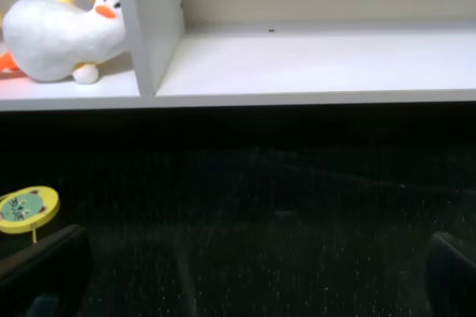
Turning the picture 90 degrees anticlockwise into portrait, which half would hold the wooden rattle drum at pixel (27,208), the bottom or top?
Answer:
Bottom
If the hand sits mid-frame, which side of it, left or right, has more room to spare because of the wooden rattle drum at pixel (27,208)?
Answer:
Right
